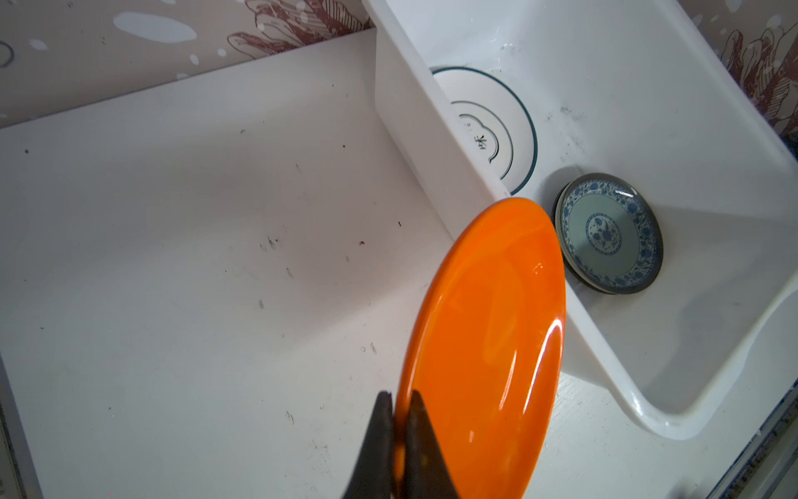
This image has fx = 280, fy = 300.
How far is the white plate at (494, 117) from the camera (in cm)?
35.5
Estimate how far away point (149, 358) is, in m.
0.262
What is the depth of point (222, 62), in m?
0.348
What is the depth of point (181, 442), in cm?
25.2
